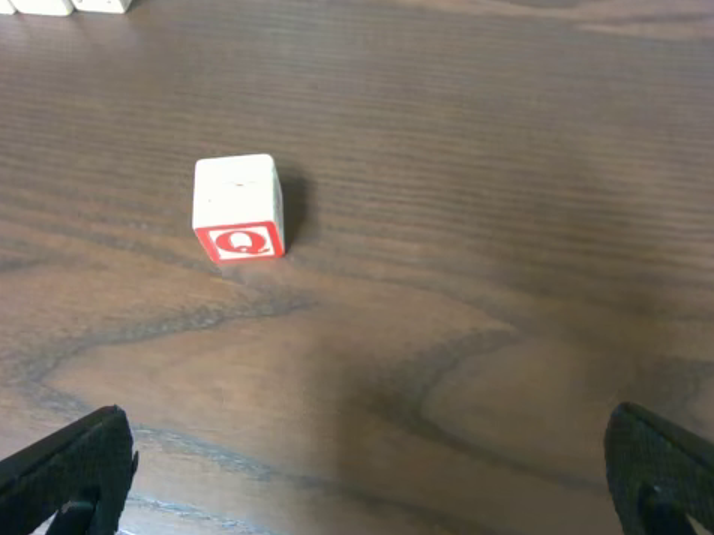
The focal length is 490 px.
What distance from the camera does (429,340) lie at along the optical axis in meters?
0.186

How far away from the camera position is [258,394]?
17.8 cm

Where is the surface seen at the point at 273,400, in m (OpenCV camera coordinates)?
(-0.030, 0.049, 0.177)

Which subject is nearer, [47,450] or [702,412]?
[47,450]

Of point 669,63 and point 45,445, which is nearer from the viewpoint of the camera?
point 45,445

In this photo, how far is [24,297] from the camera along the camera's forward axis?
19.5cm

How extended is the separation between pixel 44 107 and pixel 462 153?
0.205 meters

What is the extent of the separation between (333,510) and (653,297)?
147 millimetres

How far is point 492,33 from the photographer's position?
25.8 centimetres

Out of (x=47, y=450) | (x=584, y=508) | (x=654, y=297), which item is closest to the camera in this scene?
(x=47, y=450)

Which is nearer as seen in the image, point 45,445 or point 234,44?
point 45,445

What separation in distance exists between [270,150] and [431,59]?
0.098 m

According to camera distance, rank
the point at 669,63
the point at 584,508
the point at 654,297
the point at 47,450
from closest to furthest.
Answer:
the point at 47,450 < the point at 584,508 < the point at 654,297 < the point at 669,63

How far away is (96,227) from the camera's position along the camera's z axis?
0.209m

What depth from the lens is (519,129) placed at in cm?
22.9

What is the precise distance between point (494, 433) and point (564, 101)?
0.164m

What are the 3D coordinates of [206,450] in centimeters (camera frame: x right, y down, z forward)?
(-5.3, 6.4, 17.0)

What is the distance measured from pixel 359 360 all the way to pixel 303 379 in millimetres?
22

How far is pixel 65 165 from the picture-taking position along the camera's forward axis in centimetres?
22.3

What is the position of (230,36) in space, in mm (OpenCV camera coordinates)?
(-68, -123, 258)

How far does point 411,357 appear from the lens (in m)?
0.183

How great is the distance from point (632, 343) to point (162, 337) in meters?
0.180

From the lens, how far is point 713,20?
26.2cm
